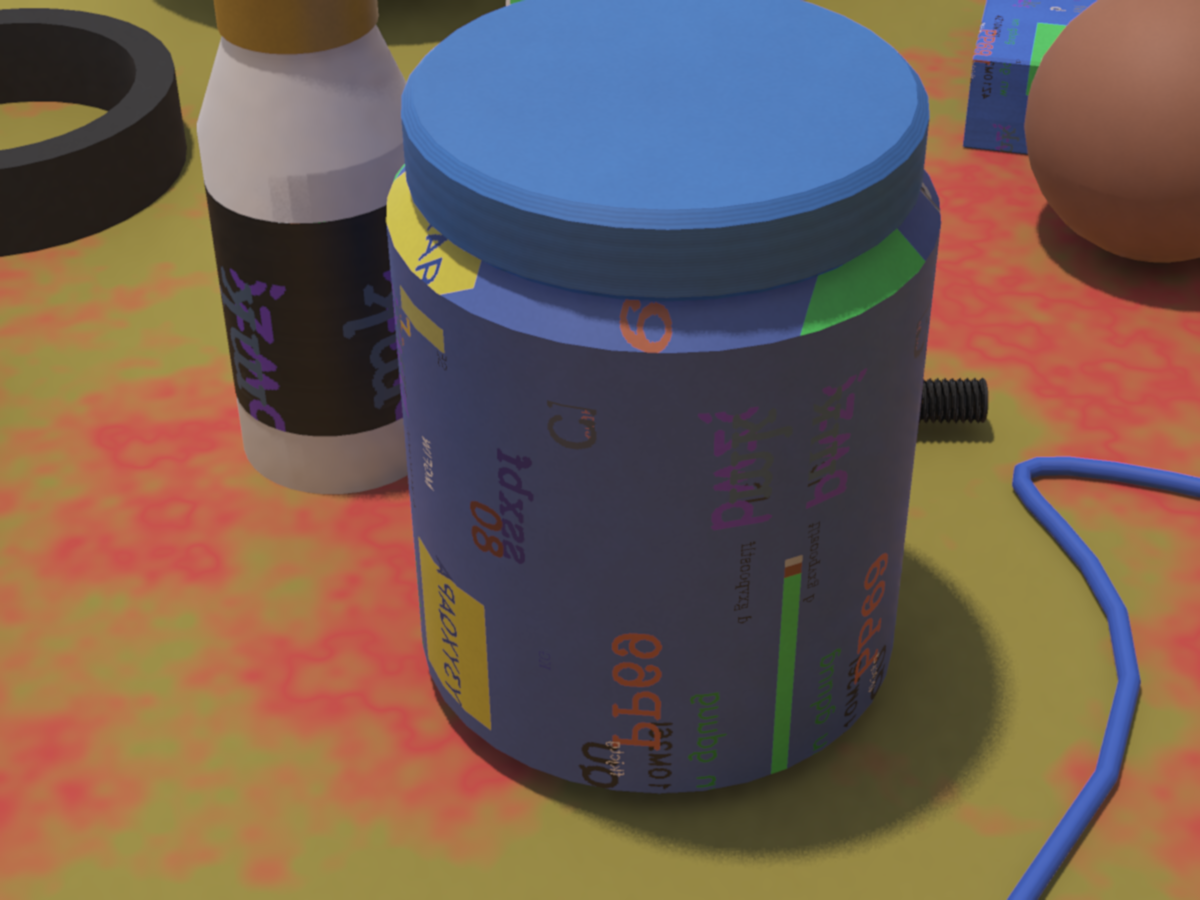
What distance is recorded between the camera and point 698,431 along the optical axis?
0.28 metres

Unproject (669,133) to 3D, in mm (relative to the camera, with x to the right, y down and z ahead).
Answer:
(10, -46, 281)

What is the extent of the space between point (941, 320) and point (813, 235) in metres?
0.19

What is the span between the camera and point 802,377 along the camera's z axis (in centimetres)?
27.9

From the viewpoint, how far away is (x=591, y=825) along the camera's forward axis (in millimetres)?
328

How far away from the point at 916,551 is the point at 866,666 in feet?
0.19

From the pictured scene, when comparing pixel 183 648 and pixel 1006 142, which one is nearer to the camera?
pixel 183 648

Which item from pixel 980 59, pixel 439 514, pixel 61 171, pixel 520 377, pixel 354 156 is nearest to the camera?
pixel 520 377

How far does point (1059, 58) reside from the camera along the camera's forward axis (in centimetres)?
44.8

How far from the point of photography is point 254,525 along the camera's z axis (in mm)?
393

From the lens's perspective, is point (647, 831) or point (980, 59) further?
point (980, 59)

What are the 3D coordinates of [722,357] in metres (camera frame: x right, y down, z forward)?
(0.017, -0.013, 0.272)

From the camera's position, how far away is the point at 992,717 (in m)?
0.35

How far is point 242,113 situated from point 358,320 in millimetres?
47

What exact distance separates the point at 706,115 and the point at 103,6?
0.37m

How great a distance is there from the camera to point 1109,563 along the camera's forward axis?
1.251 feet

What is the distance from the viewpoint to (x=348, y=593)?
37.6 cm

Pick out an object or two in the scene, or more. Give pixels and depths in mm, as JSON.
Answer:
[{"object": "jar", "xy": [661, 377], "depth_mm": 274}]
